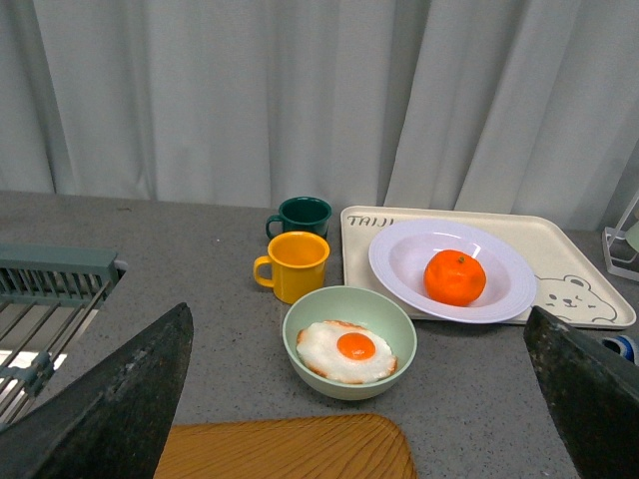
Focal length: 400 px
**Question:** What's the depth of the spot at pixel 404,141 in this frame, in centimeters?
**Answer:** Its depth is about 64.1 centimeters.

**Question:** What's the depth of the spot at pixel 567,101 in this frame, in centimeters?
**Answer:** Its depth is about 60.1 centimeters.

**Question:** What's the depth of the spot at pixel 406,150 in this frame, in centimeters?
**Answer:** Its depth is about 65.0 centimeters.

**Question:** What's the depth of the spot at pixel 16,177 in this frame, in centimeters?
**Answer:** Its depth is about 72.0 centimeters.

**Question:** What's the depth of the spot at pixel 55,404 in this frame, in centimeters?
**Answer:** Its depth is about 6.5 centimeters.

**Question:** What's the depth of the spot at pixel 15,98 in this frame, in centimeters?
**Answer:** Its depth is about 63.4 centimeters.

